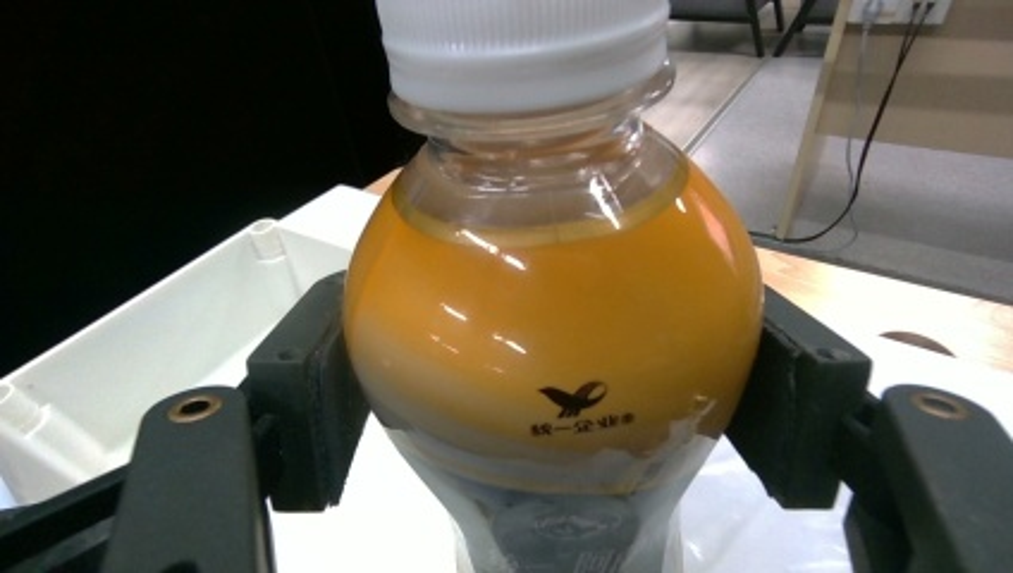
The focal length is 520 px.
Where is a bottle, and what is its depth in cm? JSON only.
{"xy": [553, 290], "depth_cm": 6.2}
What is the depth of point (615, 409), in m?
0.06
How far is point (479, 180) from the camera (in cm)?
6.7
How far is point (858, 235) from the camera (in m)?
1.48
